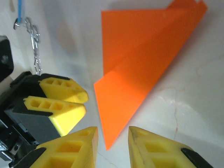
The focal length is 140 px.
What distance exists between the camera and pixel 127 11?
0.116m

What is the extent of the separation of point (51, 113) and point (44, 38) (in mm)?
265

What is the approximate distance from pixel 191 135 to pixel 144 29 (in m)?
0.087

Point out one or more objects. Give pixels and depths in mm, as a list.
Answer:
- plane (133, 87): 134 mm

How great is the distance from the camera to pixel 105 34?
0.477 ft

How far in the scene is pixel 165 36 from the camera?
96 millimetres

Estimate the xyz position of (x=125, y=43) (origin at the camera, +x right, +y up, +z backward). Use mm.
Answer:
(13, 38, -127)

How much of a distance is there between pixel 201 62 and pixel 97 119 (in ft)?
0.562

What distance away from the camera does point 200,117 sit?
9.2 centimetres

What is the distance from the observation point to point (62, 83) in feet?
0.602

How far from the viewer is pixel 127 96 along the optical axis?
143 mm

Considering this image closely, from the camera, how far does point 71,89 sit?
17.5 centimetres

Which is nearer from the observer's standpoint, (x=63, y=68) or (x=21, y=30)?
(x=63, y=68)

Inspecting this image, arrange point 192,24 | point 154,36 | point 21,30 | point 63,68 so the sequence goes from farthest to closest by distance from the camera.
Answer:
point 21,30
point 63,68
point 154,36
point 192,24

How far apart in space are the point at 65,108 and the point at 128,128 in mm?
75

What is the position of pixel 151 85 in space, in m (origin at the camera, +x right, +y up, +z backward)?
(0.034, -0.001, -0.116)

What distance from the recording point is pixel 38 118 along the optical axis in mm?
136

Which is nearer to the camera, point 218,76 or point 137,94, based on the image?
point 218,76
